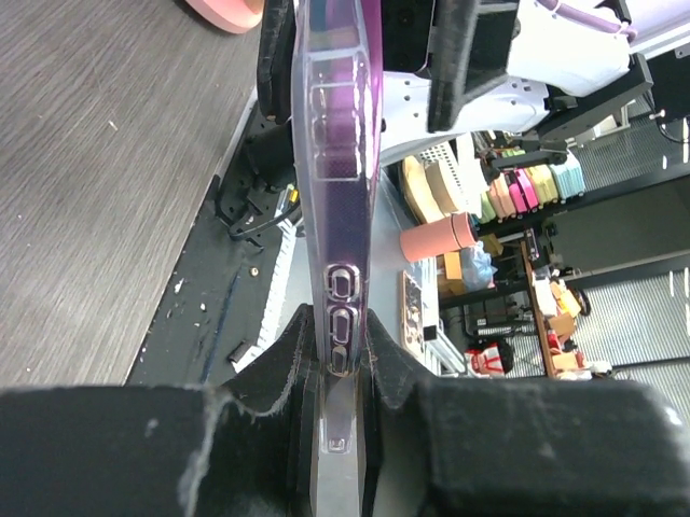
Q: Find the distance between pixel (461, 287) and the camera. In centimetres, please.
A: 308.4 cm from the camera.
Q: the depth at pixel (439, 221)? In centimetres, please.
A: Looks like 78.5 cm.
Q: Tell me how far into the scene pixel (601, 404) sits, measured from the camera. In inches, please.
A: I'd estimate 1.3 in.
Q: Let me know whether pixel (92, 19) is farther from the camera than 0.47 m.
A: no
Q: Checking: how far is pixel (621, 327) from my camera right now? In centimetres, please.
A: Roughly 352.5 cm from the viewpoint.
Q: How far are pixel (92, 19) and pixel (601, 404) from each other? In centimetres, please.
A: roughly 43.7 cm
